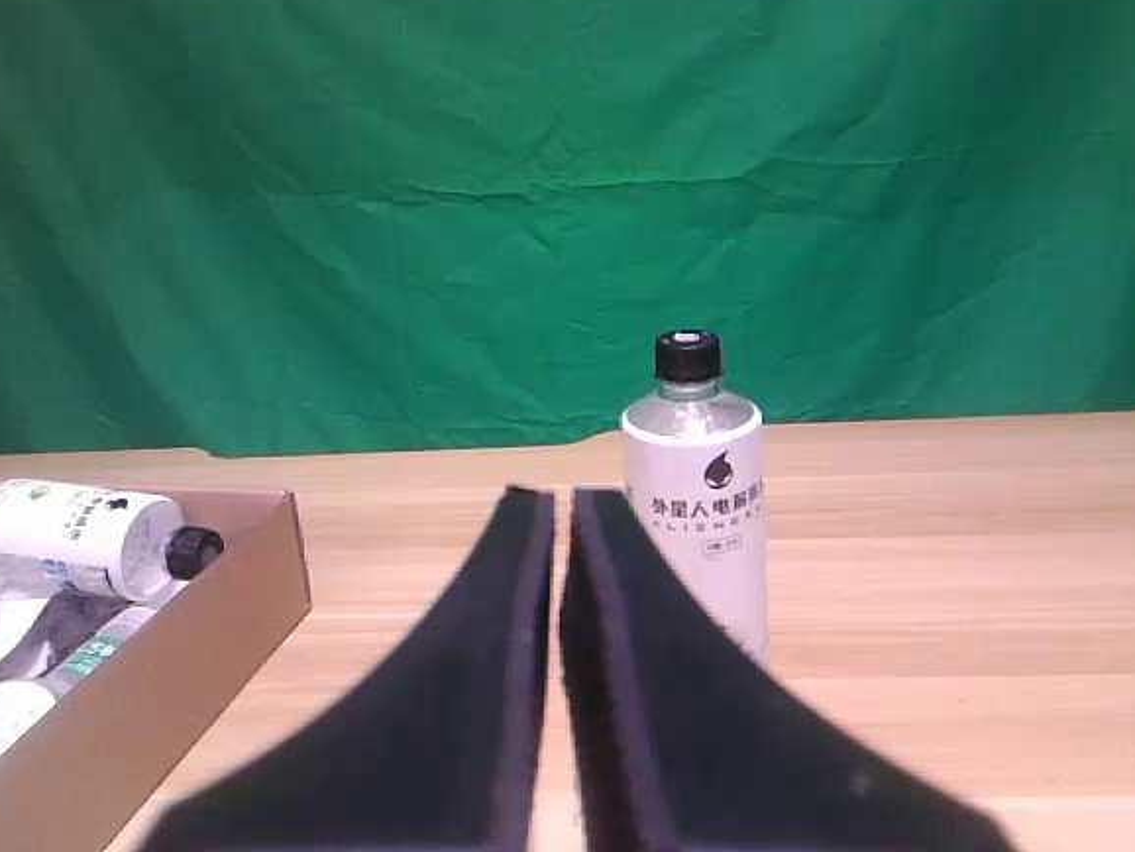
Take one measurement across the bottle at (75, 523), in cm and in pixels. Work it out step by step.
Real size ≈ 5.8 cm
Endpoints: (69, 587), (80, 485)
Size in pixels = √((80 − 69)² + (587 − 485)²) = 103 px
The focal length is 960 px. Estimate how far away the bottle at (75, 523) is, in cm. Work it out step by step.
Depth = focal length × real size ÷ size in pixels = 960 × 5.8 ÷ 103 = 54.1 cm
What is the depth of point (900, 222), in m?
0.986
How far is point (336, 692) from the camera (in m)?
0.524
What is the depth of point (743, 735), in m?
0.068
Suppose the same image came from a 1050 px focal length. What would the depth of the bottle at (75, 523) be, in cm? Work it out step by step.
Depth = focal length × real size ÷ size in pixels = 1050 × 5.8 ÷ 103 = 59.1 cm
